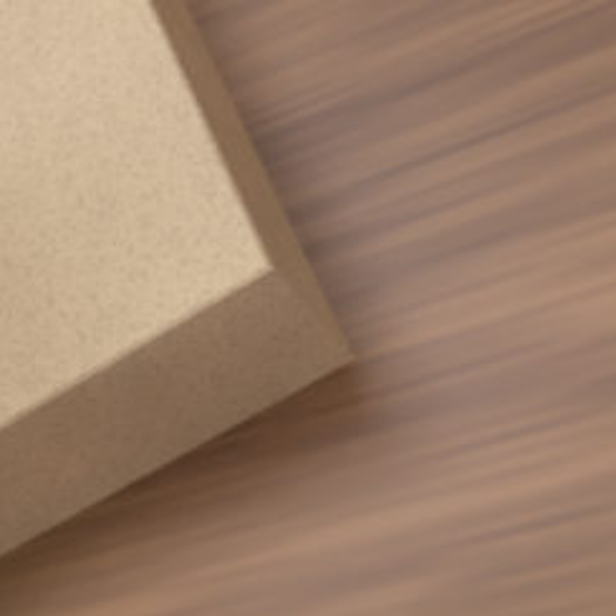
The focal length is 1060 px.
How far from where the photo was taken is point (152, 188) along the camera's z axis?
210 mm

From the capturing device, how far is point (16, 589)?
0.241m

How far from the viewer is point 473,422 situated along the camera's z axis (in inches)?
8.59

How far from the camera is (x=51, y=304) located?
208 millimetres

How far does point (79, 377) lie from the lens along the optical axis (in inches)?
7.82

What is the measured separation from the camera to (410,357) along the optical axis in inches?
9.02

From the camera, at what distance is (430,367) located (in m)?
0.227

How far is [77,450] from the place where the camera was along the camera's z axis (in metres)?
0.219
